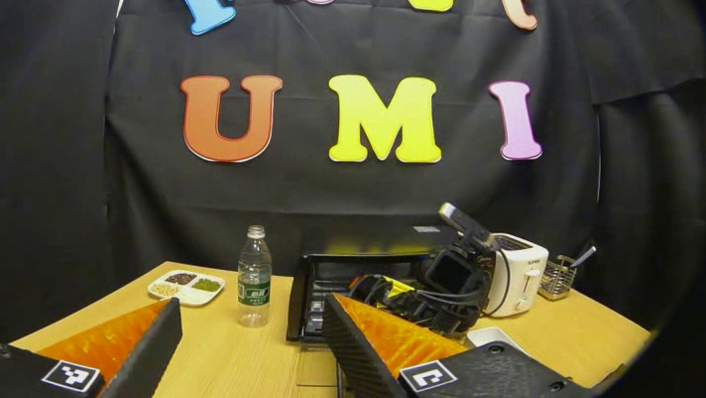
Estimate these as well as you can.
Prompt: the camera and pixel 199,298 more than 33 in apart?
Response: nope

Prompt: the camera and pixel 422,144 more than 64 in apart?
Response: nope

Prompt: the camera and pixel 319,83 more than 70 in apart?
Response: nope

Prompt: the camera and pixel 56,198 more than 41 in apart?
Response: nope

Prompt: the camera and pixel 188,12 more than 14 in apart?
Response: yep

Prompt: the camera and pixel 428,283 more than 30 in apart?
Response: nope

